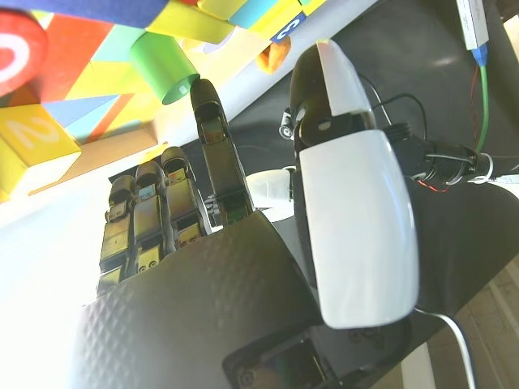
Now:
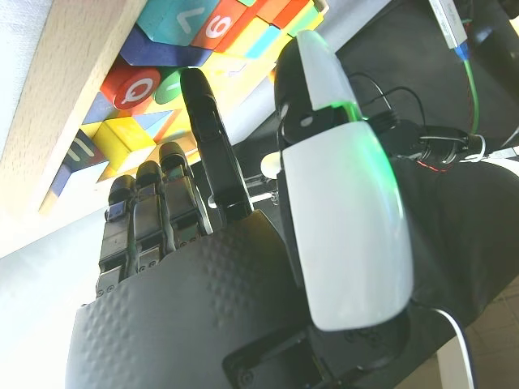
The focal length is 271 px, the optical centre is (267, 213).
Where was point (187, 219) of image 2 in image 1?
on the gripper
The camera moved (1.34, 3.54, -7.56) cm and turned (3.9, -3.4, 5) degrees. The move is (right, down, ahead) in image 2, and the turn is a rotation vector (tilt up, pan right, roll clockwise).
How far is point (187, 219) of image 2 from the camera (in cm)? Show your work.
In image 1: it moves with the camera, so can't triangulate
Depth by eye ≈ 10.7 cm
